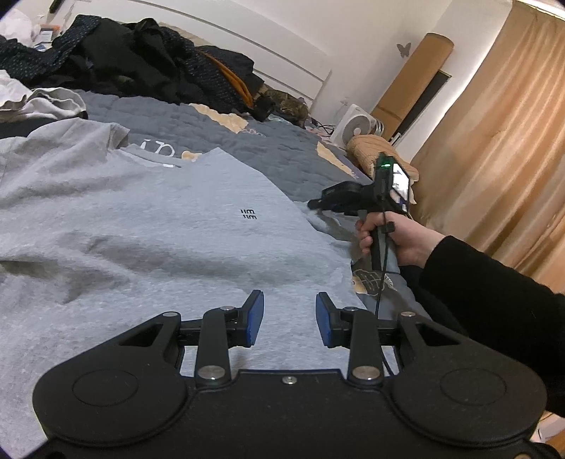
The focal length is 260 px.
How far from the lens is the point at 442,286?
312 mm

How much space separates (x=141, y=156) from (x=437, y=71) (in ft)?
7.103

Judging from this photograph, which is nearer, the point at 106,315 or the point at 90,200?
the point at 106,315

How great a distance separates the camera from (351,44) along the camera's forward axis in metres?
1.568

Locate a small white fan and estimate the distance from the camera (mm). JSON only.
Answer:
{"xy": [353, 129], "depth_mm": 1750}

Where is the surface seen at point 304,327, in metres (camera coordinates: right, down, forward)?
(0.016, 0.102, 0.275)

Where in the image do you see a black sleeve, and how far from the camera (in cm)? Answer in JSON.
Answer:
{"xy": [494, 300], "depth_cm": 25.4}

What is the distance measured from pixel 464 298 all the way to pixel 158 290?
35.6 cm

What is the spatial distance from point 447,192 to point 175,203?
1582 millimetres

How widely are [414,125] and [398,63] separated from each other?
0.645 metres

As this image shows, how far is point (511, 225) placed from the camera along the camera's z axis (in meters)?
1.017

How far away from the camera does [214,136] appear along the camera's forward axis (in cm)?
59.5

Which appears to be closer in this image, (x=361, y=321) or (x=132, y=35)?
(x=361, y=321)

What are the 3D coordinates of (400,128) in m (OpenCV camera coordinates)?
(0.852, -0.812, 1.802)

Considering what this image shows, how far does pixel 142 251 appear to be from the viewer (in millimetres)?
229

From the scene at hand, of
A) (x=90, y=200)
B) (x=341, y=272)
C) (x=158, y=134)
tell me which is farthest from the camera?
(x=158, y=134)

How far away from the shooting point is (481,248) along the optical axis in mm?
1152

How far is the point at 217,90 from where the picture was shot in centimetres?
75.8

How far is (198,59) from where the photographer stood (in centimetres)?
67.2
